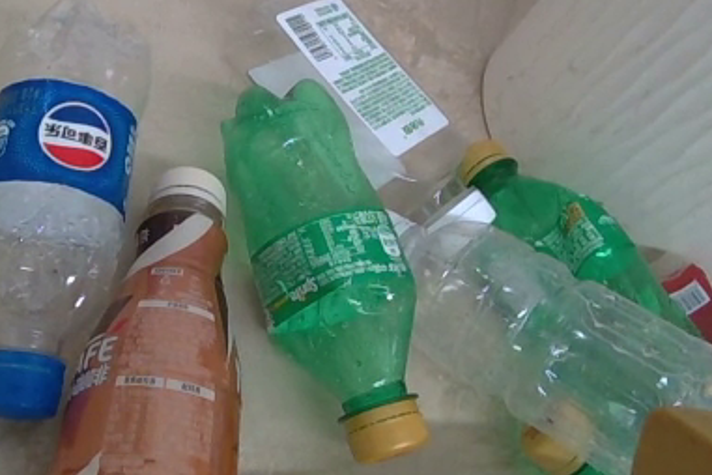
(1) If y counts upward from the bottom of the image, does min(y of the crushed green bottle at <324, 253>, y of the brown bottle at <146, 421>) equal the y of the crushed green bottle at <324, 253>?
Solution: no
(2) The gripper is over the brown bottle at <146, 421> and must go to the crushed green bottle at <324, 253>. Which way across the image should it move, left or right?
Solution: right
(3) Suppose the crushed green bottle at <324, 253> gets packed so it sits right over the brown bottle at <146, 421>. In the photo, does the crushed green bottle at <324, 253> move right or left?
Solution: left
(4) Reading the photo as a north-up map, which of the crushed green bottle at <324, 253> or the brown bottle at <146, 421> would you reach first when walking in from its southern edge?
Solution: the brown bottle
